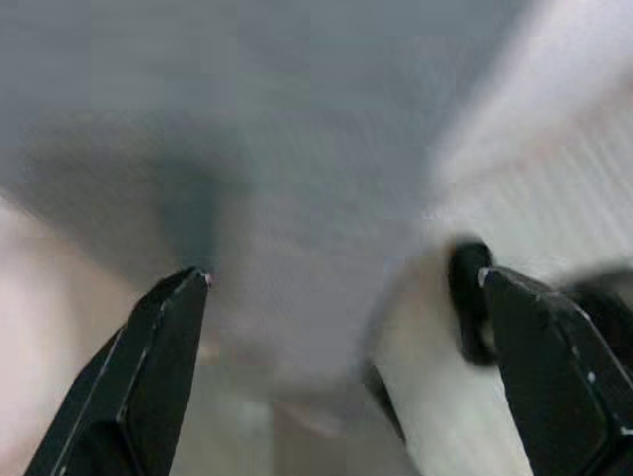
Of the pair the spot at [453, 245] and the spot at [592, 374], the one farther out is the spot at [453, 245].
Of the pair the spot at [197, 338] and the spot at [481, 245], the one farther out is the spot at [481, 245].
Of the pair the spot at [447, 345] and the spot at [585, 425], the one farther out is the spot at [447, 345].
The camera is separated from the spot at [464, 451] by sixty-five centimetres.
